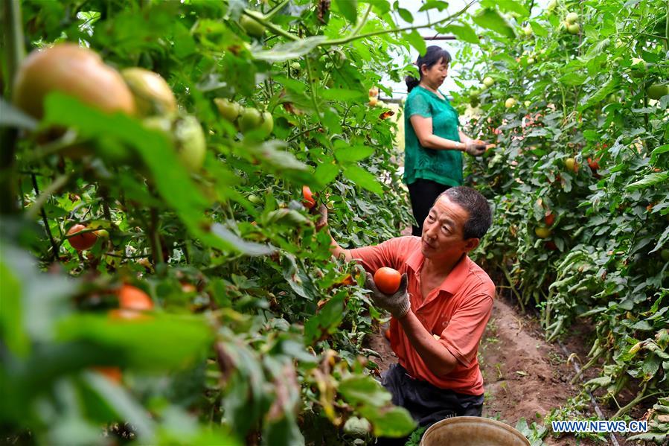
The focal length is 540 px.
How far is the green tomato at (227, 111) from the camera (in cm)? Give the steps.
Edges: (213, 100), (242, 111)
Actual span ≈ 3.9 cm
Span in pixels = √((242 − 213)² + (111 − 100)²) = 31 px
Depth = focal length × actual span ÷ span in pixels = 540 × 3.9 ÷ 31 = 67.9 cm
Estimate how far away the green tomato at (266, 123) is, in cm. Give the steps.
Edges: (268, 111), (266, 134)
Actual span ≈ 3.3 cm
Span in pixels = √((268 − 266)² + (134 − 111)²) = 23 px
Depth = focal length × actual span ÷ span in pixels = 540 × 3.3 ÷ 23 = 77.5 cm
